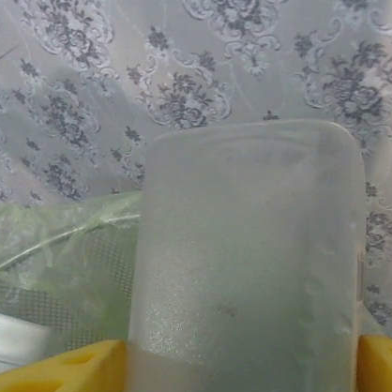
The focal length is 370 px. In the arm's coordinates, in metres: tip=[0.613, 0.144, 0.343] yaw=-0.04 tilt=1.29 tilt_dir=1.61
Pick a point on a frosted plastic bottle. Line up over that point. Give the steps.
Frosted plastic bottle: at (246, 256)
Where the gripper would land: (241, 356)
Gap right in the picture ≈ 0.007 m
Gap up in the picture ≈ 0.015 m
Picture right, in the arm's axes = (cos(yaw), sin(yaw)) = (cos(-0.04), sin(-0.04)) = (0.999, -0.040)
Picture up, in the arm's axes = (-sin(yaw), cos(yaw)) = (0.040, 0.999)
Move = gap right · picture right + gap up · picture up = 0.007 · (0.999, -0.040) + 0.015 · (0.040, 0.999) = (0.008, 0.015) m
Goal = tip + move = (0.613, 0.144) + (0.008, 0.015) = (0.621, 0.159) m
Distance to move = √(0.008² + 0.015²) = 0.017 m
Lined up before moving (within 0.02 m)? 0.017 < 0.02, so yes
